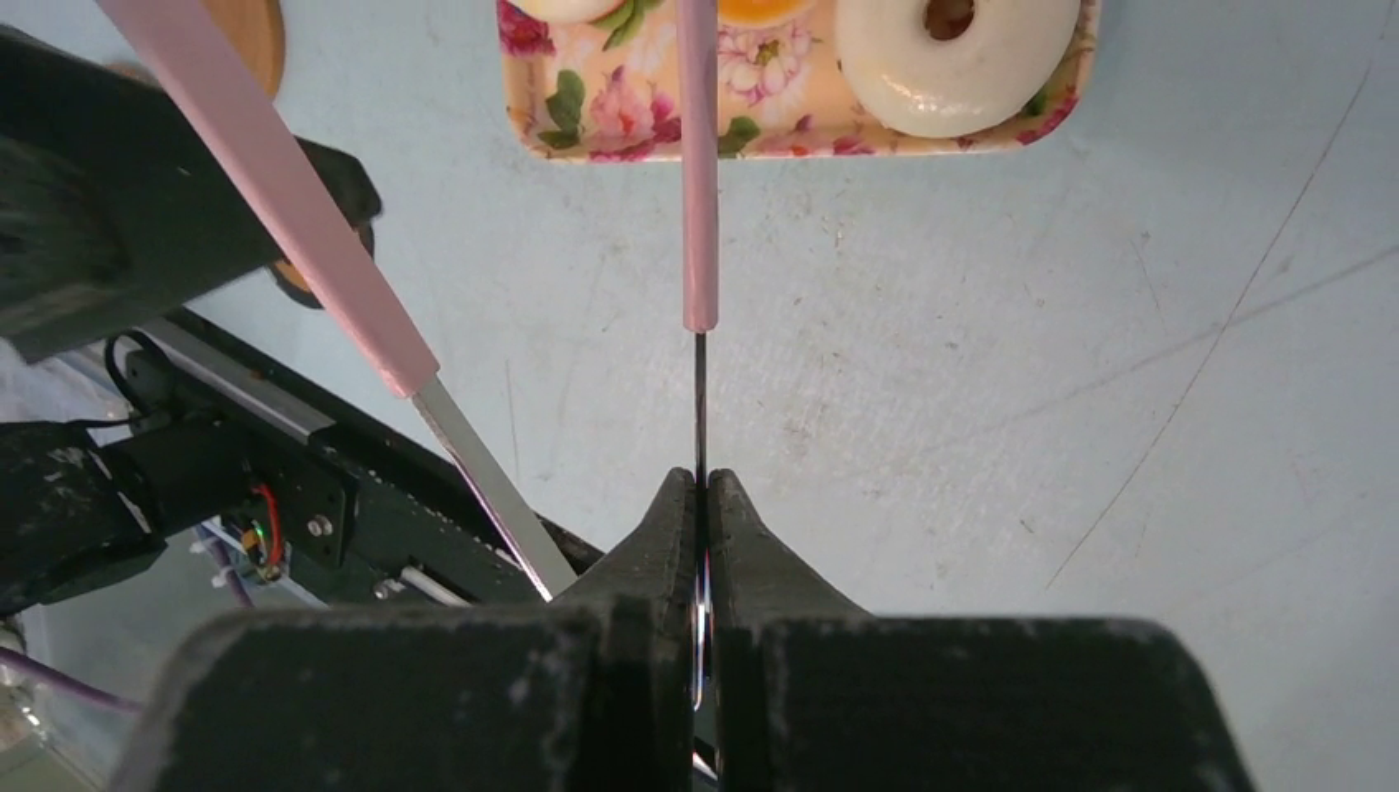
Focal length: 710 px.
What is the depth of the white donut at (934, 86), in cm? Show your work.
Physical size ≈ 6.1 cm
Edge pixels: (842, 69), (1053, 69)
Size in pixels = 1053 − 842 = 211 px
Distance from the camera = focal length × physical size / size in pixels = 710 × 6.1 / 211 = 20.5 cm
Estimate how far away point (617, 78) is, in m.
0.281
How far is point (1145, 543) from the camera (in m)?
0.255
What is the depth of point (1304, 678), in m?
0.247
